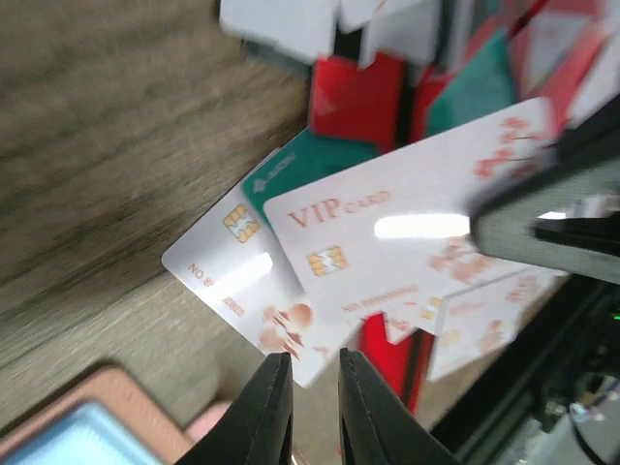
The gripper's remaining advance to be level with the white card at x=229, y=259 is 0.041 m.
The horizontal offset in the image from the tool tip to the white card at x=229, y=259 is 0.029 m left.
